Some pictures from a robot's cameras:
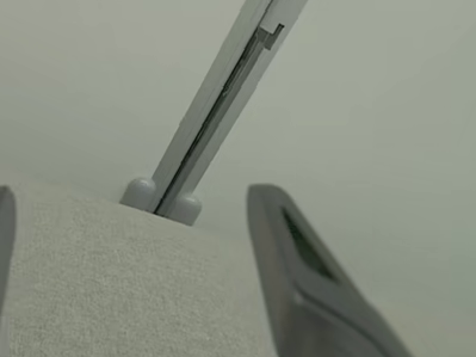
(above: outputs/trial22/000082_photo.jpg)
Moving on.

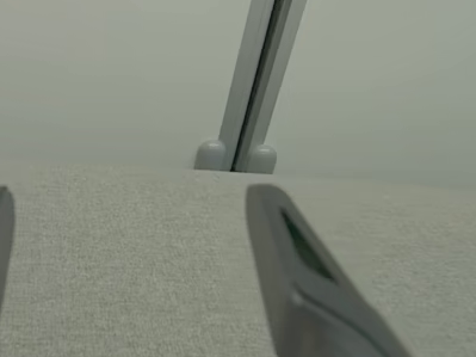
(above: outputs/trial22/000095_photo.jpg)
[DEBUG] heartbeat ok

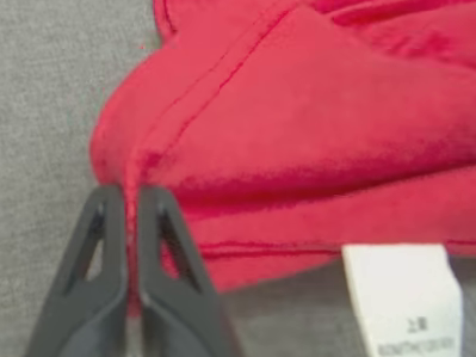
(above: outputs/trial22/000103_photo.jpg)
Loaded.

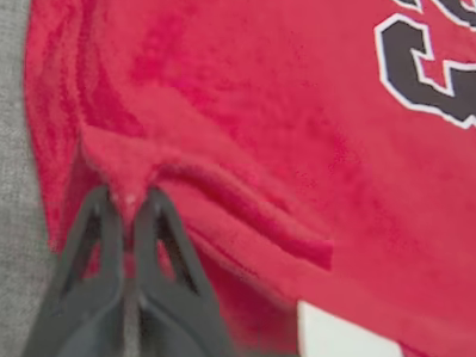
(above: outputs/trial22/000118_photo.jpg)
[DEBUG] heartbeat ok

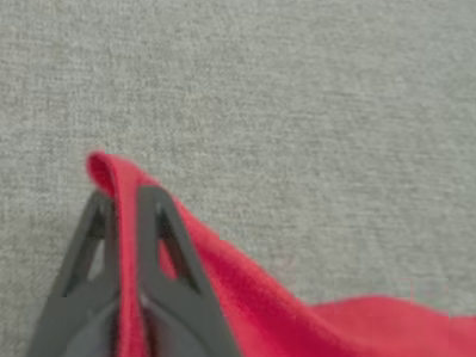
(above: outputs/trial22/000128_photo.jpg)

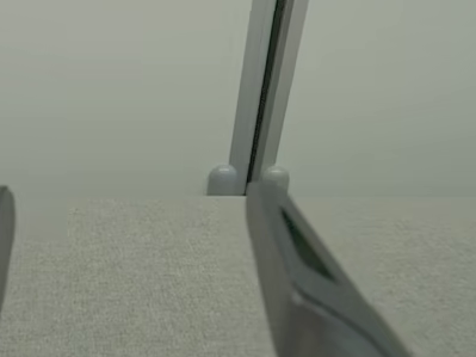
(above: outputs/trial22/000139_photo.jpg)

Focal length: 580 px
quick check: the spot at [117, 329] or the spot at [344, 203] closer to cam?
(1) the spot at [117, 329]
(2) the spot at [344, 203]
1
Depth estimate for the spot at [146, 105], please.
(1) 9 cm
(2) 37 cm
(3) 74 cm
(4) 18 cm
3
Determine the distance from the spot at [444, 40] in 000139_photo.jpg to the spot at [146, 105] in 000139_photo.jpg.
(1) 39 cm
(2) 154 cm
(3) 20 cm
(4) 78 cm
1
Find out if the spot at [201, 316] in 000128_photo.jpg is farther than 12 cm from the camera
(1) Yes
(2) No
2
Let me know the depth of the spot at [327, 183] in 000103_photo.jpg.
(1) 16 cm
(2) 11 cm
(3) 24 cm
1
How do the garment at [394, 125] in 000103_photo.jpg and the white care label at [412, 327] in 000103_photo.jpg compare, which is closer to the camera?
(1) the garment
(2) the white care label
2
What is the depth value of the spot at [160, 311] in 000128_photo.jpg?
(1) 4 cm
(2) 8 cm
2
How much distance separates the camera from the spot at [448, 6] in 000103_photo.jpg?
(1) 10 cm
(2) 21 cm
2
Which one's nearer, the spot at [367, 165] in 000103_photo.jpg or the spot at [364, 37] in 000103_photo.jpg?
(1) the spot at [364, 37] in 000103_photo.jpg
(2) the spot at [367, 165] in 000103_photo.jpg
2
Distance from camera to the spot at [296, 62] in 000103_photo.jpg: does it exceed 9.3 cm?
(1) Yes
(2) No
1
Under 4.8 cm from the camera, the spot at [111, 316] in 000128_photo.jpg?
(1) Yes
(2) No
2
